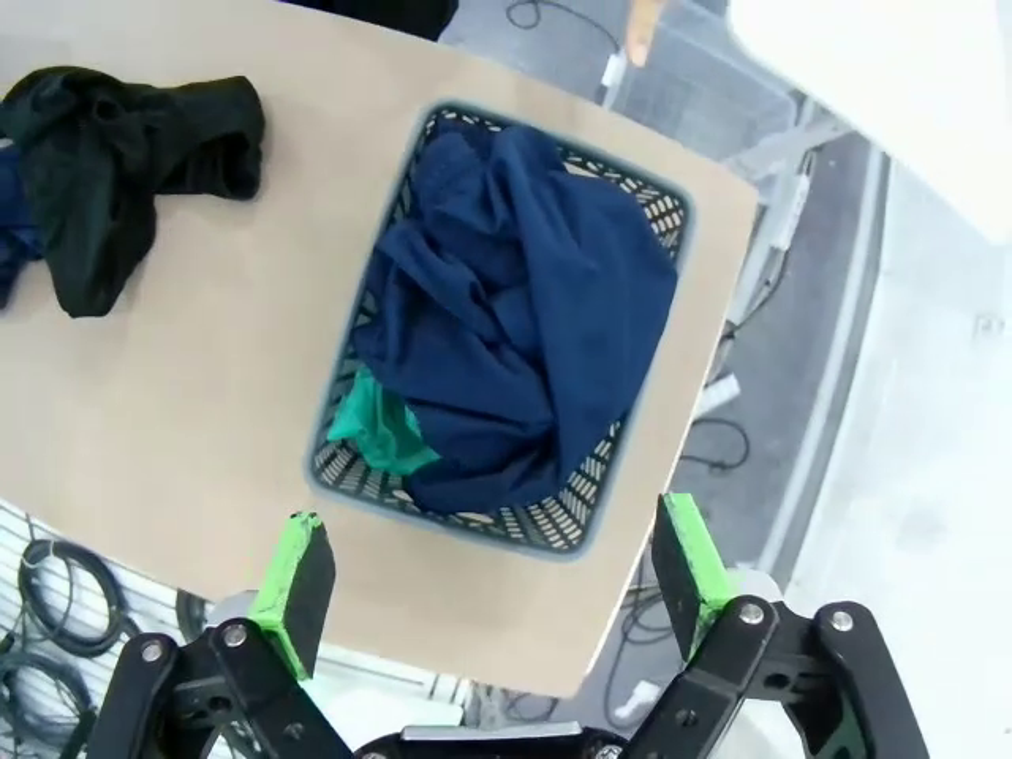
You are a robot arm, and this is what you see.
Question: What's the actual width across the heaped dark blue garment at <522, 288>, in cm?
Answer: 19.7 centimeters wide.

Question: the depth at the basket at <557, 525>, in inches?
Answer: About 18.6 inches from the camera.

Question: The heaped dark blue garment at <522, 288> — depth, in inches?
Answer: Its depth is about 12.8 inches.

